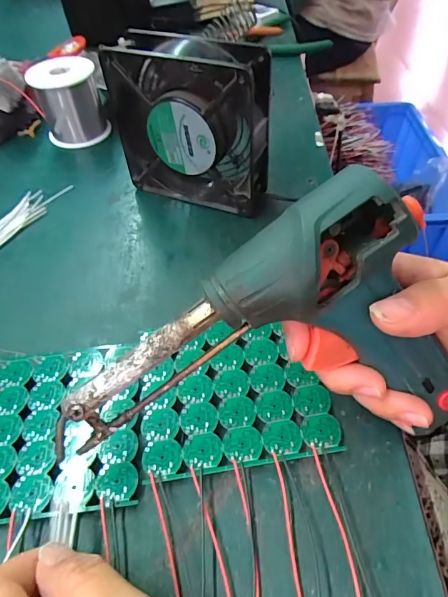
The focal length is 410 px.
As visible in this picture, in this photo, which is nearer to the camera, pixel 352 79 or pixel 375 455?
pixel 375 455

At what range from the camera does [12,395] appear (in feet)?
0.799

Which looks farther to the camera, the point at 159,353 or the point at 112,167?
the point at 112,167

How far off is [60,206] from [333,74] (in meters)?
1.136

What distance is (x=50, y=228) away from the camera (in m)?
0.354

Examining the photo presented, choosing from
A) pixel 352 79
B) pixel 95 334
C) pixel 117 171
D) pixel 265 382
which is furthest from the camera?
pixel 352 79

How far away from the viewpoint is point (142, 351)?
7.06 inches

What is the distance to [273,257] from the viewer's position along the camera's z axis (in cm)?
16.3

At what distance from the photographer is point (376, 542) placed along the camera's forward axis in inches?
7.69

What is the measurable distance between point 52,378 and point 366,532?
0.192 meters

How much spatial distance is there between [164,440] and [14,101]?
1.336 feet

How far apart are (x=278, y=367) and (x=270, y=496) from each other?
0.072 metres

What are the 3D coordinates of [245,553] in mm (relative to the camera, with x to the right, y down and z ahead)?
(10, 121, 194)

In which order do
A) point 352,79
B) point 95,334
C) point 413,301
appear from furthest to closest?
point 352,79 → point 95,334 → point 413,301

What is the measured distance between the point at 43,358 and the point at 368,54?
1.332 meters

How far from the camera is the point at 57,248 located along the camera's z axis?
13.32 inches

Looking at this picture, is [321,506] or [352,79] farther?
[352,79]

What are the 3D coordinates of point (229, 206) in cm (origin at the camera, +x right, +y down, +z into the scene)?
(0.5, -7.9, 35.2)

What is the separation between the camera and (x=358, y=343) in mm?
192

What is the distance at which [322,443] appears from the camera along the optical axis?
0.218m

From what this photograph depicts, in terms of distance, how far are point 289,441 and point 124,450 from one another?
89 millimetres

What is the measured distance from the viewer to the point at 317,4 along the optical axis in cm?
108.4

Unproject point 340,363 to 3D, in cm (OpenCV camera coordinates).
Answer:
(5.6, 3.2, 19.8)
